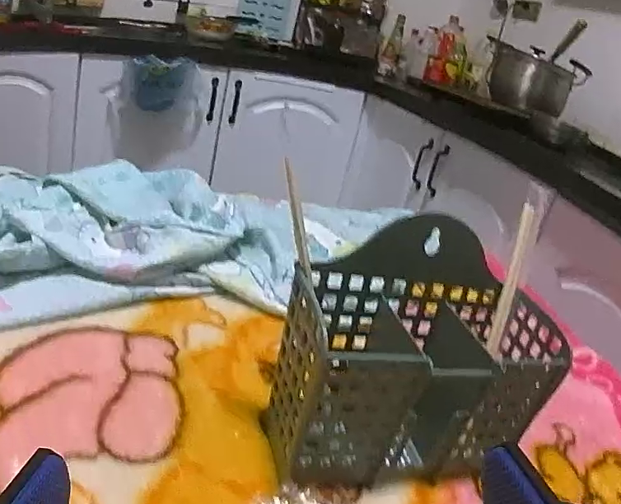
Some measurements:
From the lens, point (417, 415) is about 30.4cm away.
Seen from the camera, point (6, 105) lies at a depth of 117.8cm.
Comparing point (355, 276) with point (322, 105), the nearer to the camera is point (355, 276).
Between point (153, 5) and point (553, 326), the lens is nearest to point (553, 326).
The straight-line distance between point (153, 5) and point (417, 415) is 181.3cm.
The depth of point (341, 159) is 153.9cm.
